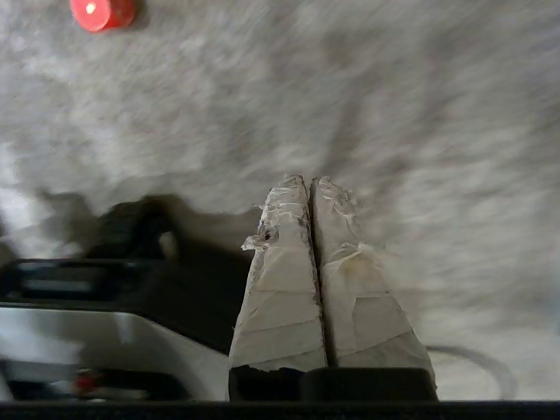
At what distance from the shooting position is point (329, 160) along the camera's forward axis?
1.684 ft

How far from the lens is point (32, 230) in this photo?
0.70m

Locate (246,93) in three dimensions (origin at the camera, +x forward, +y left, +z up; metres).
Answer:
(0.485, 0.044, 0.149)

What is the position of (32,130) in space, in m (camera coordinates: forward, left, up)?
(0.575, 0.382, 0.123)

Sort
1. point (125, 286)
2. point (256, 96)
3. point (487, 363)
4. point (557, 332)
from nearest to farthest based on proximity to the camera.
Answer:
point (125, 286) < point (256, 96) < point (557, 332) < point (487, 363)

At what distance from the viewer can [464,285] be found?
0.58m

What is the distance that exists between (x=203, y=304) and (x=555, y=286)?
50.9 cm

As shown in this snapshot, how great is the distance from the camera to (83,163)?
1.942ft

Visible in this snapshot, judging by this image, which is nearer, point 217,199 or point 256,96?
point 256,96

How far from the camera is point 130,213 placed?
53.2cm

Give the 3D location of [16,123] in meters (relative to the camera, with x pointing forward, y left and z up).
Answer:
(0.574, 0.407, 0.133)

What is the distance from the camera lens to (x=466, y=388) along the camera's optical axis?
0.71m

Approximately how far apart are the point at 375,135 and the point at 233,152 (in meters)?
0.20

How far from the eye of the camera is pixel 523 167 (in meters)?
0.47

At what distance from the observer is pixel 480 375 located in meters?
0.69

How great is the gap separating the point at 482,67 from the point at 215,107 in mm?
321

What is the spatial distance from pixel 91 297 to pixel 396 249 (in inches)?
16.28

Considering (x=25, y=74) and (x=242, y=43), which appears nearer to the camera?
(x=242, y=43)

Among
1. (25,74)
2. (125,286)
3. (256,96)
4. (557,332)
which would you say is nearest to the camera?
(125,286)

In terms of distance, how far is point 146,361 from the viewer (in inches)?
15.77

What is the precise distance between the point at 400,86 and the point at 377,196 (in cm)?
15.0

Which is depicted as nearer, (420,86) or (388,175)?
(420,86)

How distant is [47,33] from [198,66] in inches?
8.18
